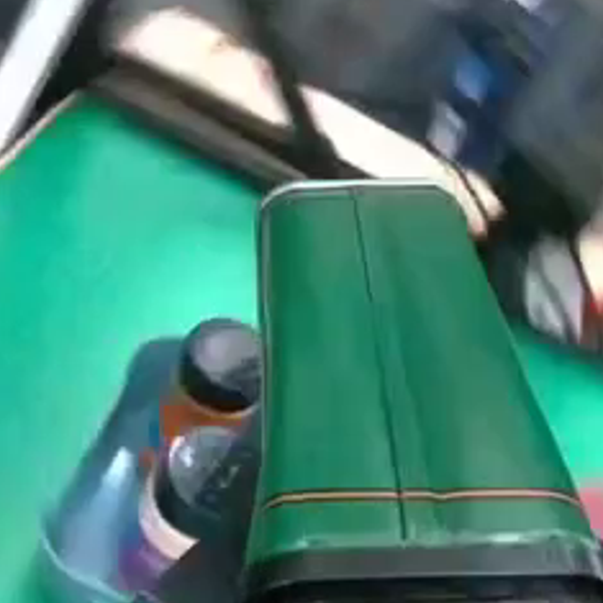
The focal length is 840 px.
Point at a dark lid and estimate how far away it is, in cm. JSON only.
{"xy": [224, 342], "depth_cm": 40.2}
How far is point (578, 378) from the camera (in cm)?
64.6
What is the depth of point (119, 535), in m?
0.41
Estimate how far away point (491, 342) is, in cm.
9.6
